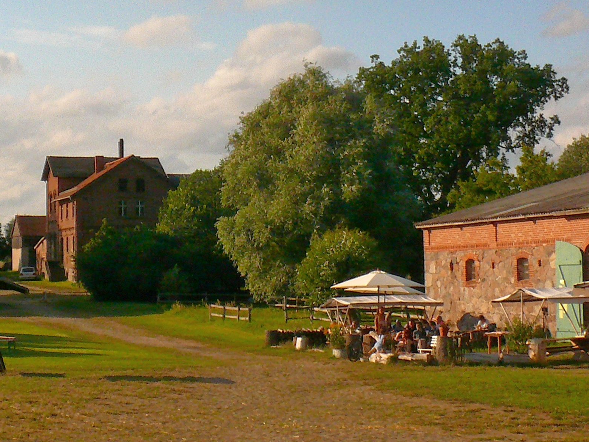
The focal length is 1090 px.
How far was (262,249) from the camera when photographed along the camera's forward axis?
159ft

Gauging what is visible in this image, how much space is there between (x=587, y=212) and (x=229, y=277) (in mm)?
29044

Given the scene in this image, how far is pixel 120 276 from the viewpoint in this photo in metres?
55.9

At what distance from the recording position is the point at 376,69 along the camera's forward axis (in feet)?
202

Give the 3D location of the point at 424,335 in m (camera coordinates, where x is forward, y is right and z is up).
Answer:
(26.73, 3.07, -2.72)

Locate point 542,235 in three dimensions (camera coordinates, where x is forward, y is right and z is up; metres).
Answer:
(33.69, 7.39, -0.39)

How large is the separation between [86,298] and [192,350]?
29457 mm

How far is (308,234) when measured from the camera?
157 ft

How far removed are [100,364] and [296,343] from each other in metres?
7.49

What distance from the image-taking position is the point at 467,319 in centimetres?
3163

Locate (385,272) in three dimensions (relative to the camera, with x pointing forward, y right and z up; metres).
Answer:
(32.47, 2.64, -1.50)

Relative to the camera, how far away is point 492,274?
36.4 m

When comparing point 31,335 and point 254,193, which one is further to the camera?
point 254,193

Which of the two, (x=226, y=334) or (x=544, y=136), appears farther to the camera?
(x=544, y=136)

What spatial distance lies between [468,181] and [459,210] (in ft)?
46.7

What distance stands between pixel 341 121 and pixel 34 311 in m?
16.2

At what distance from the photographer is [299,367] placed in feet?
80.5

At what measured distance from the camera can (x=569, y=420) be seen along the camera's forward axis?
15.0 m

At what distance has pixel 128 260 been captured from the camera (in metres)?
56.0

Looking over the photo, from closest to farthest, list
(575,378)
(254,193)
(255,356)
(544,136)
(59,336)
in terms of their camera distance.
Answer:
1. (575,378)
2. (255,356)
3. (59,336)
4. (254,193)
5. (544,136)

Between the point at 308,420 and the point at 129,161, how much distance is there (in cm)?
6321

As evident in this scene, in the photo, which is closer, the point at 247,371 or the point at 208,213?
the point at 247,371

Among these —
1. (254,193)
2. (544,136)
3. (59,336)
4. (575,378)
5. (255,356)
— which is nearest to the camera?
(575,378)
